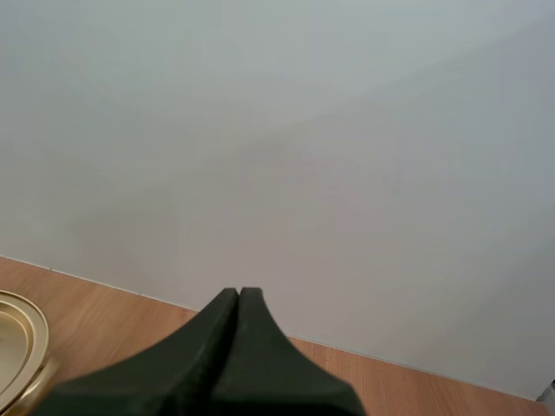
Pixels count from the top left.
So is the spot at pixel x=53, y=174 further from the camera than 80 cm, would you say? No.
distance from camera to the spot at pixel x=540, y=349? Roughly is fine. Tell me briefly. Close to 45 cm.
What distance is the spot at pixel x=197, y=94 from the camera at? Roughly is fine. Answer in a sentence. The camera is 36 cm from the spot at pixel x=197, y=94.
